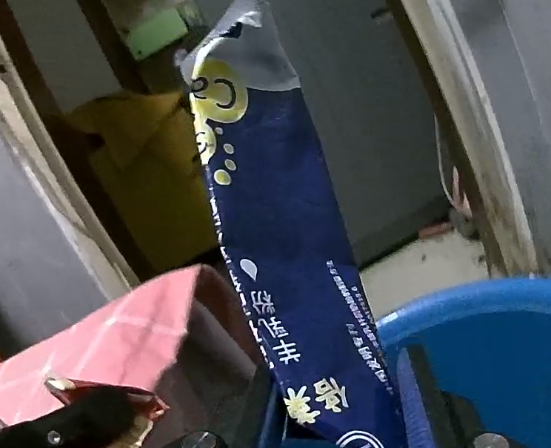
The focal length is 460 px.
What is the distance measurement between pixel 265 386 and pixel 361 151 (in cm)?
104.1

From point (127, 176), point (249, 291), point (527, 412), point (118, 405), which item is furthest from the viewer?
point (127, 176)

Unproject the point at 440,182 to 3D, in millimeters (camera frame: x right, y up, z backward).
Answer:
(428, 112, -1134)

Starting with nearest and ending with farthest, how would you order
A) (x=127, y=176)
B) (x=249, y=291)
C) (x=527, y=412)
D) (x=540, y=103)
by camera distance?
(x=249, y=291), (x=527, y=412), (x=540, y=103), (x=127, y=176)

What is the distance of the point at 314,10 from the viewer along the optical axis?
38.75 inches

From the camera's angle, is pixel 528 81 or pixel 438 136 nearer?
pixel 528 81

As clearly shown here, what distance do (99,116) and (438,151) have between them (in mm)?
1226

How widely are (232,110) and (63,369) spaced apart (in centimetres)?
27.0

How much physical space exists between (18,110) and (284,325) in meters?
0.77

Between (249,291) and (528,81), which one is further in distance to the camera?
(528,81)

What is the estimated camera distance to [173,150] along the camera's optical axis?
5.350ft

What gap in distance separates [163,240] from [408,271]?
1008 mm

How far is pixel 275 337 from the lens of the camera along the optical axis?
0.346ft

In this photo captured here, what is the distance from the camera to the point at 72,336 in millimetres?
394

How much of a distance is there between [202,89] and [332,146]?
97.3 centimetres

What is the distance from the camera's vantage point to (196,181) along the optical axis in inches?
65.96

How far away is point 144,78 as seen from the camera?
1782 millimetres

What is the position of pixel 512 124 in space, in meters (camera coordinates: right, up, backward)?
(0.409, 0.179, -0.707)

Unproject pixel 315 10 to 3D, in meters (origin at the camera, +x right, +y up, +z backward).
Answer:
(0.081, 0.500, -0.985)

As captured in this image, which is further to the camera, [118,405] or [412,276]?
[412,276]

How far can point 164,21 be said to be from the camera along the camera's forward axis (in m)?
1.67

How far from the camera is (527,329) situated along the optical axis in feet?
0.84

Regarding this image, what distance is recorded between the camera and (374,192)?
44.56 inches
